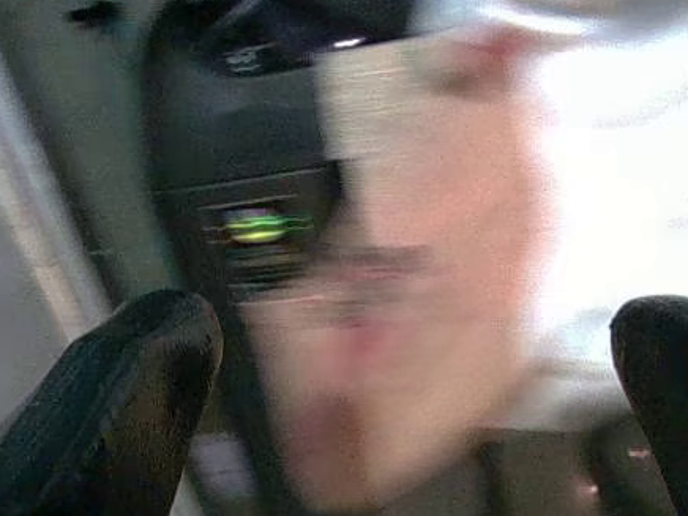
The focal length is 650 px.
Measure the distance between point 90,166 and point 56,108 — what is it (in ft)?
0.103

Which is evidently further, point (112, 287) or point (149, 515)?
point (112, 287)

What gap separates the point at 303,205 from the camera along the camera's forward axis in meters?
0.298

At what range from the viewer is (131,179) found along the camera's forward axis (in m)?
0.325

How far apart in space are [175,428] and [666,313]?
6.9 cm

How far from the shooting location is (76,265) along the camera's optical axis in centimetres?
33.0

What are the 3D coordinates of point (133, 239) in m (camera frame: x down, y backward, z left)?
(-0.010, -0.333, 0.108)

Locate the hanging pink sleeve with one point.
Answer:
[395,300]

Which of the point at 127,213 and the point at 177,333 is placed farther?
the point at 127,213

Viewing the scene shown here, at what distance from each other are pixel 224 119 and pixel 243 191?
0.034 m

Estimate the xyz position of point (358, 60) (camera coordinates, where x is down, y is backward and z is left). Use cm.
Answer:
(-8.3, -27.0, -0.6)

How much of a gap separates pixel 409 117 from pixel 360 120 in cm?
2.3

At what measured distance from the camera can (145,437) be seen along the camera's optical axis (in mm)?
75

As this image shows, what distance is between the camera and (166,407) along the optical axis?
80mm

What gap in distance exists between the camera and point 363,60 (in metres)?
0.269

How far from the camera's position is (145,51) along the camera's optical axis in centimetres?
29.8

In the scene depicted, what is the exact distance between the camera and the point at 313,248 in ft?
0.992
